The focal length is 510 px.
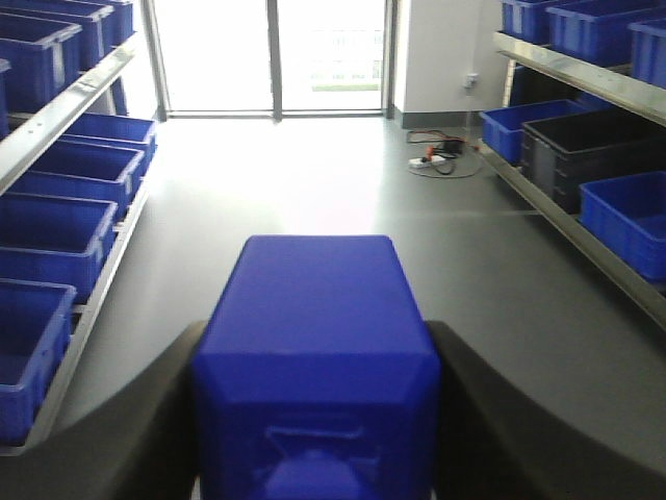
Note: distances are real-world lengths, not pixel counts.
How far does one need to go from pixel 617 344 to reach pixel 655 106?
72.4 centimetres

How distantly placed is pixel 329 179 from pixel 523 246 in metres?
1.076

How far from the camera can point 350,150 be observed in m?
3.160

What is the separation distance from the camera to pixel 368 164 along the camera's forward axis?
2956 mm

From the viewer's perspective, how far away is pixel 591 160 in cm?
188.0

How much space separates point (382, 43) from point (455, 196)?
5.097ft

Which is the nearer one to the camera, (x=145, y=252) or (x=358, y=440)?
(x=358, y=440)

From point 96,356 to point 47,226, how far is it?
1.479ft

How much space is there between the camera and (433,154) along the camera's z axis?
118.78 inches

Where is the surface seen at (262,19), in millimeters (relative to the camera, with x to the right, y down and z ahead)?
(-400, -1420, 3521)

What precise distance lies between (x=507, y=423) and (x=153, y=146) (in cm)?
244.1

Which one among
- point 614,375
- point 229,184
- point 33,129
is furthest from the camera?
point 229,184

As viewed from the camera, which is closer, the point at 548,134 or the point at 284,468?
the point at 284,468

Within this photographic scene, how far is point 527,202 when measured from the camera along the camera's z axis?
96.42 inches

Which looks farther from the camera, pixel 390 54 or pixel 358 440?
pixel 390 54

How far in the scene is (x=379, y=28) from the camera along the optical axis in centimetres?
358.8

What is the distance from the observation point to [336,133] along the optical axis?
11.195 feet

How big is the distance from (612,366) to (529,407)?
171.6cm

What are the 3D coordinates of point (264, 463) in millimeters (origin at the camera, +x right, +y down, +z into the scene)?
(-9, 39, 85)

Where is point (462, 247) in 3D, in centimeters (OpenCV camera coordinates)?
(59.0, 8.4, 215.2)

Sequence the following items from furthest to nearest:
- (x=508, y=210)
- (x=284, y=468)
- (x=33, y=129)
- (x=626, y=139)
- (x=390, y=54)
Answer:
(x=390, y=54)
(x=508, y=210)
(x=626, y=139)
(x=33, y=129)
(x=284, y=468)

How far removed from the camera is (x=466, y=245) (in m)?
2.168

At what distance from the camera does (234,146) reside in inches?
127.00
